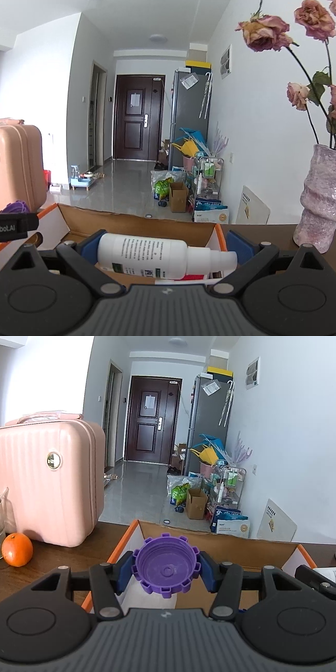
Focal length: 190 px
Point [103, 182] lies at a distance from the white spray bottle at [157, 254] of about 314.3 cm.
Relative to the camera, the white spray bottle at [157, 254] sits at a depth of 10.4 cm.
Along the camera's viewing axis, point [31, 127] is 37.6 cm out.
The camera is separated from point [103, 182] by 305.6 cm.
